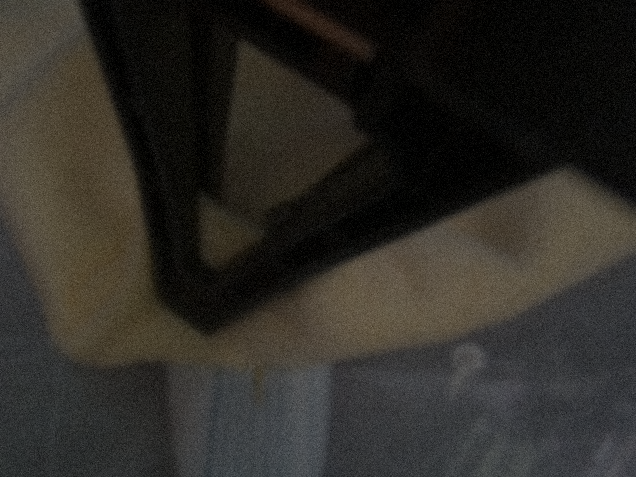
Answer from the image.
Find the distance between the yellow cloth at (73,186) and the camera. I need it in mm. About 97 millimeters.
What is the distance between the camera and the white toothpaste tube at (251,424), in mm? About 90 millimeters.
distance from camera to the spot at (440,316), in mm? About 93 millimeters.
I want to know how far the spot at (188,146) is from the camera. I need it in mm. About 77 millimeters.
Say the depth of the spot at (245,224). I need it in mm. About 91 millimeters.
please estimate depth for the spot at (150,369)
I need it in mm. About 111 millimeters.
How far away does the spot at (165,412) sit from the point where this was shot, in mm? About 107 millimeters.
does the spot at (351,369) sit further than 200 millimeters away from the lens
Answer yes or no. No.
